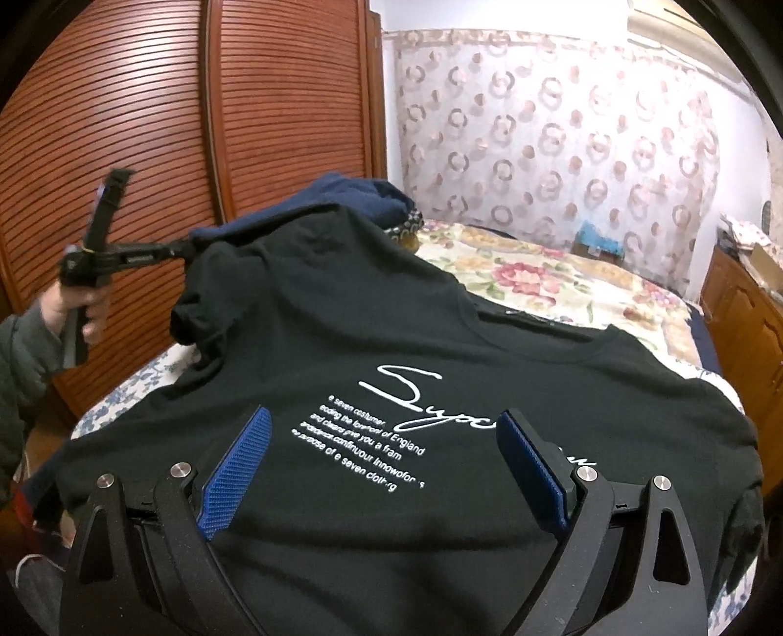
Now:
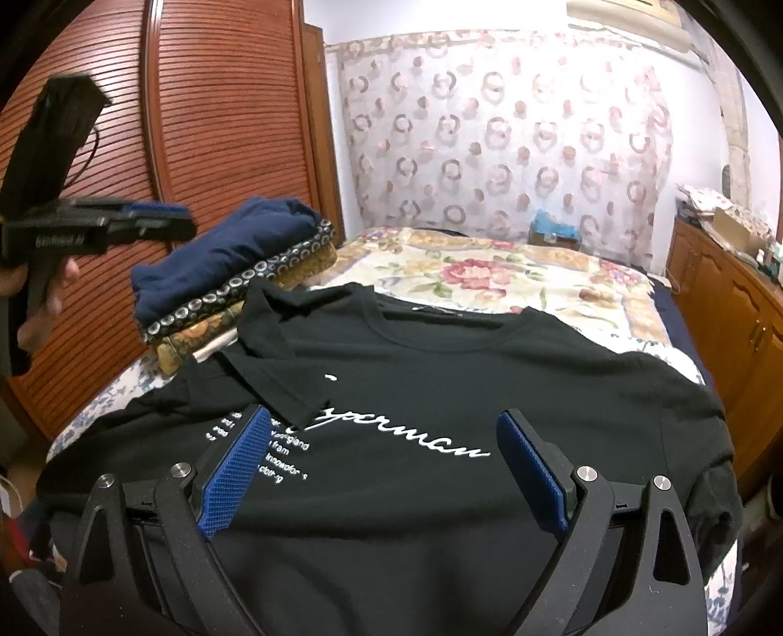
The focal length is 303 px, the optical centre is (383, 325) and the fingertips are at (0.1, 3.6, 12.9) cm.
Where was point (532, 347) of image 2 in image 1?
[619, 365]
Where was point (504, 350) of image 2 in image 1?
[593, 365]
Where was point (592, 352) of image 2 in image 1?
[667, 376]
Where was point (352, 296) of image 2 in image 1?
[447, 291]
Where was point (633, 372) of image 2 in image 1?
[696, 398]
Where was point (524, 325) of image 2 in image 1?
[609, 342]
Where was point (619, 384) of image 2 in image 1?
[682, 407]
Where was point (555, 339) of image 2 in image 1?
[637, 359]
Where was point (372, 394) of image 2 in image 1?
[469, 397]
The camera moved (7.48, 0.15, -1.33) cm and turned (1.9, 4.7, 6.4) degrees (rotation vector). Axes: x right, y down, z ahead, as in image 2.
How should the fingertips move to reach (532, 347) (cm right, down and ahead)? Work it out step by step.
Match in image 1: (619, 365)
Lens distortion: too large to triangulate
Depth by eye ≈ 26.1 cm
Right of the camera ≈ 14.1 cm
Down from the camera ≈ 2.0 cm
From the fingertips = (right, down, depth) - fingertips = (14.1, 2.0, 26.1) - (0.1, 3.6, 12.9) = (14.0, -1.6, 13.2) cm
Would the fingertips close on that exact spot? no
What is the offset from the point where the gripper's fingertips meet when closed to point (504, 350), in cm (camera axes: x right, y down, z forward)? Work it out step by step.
Match in image 1: (593, 365)
Lens distortion: too large to triangulate
Depth by eye ≈ 26.9 cm
Right of the camera ≈ 11.4 cm
Down from the camera ≈ 2.3 cm
From the fingertips = (right, down, depth) - fingertips = (11.4, 2.3, 26.9) - (0.1, 3.6, 12.9) = (11.3, -1.3, 14.0) cm
Would the fingertips close on that exact spot? no
